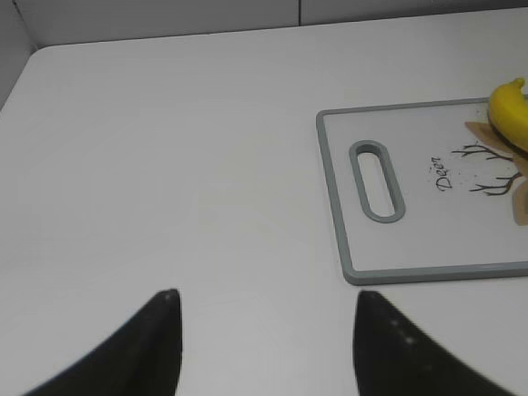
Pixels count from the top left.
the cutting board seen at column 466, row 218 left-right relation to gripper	Right
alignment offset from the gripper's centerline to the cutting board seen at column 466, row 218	0.185 m right / 0.082 m down
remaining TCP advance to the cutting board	0.280 m
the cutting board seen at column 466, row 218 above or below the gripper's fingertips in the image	Above
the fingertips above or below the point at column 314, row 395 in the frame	Above
